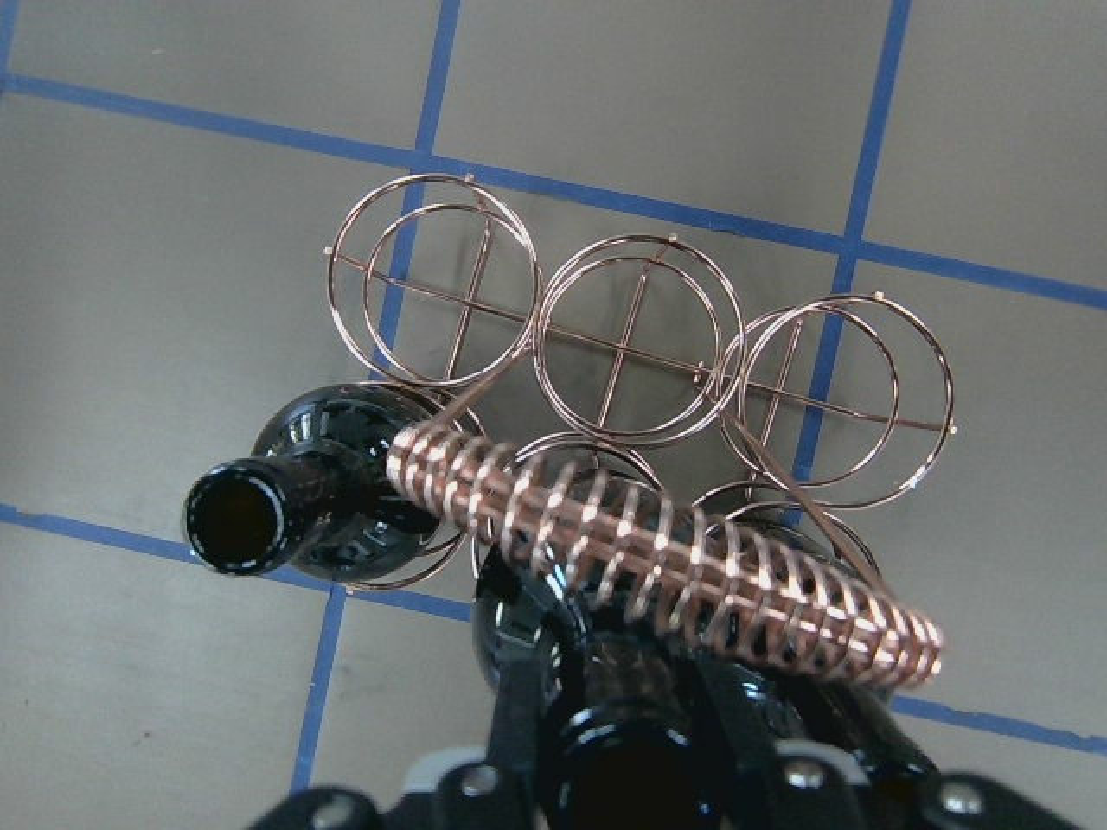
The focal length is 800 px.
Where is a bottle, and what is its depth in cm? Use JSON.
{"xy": [313, 505], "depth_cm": 20.3}
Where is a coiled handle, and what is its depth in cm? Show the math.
Location: (739, 595)
Edges: (388, 458), (936, 672)
Size in pixels = √((936 − 388)² + (672 − 458)²) = 588 px
Real size ≈ 9.3 cm
Depth = focal length × real size ÷ size in pixels = 800 × 9.3 ÷ 588 = 12.7 cm
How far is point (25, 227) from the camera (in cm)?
44.5
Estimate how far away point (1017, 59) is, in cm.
42.2
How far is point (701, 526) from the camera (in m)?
0.12
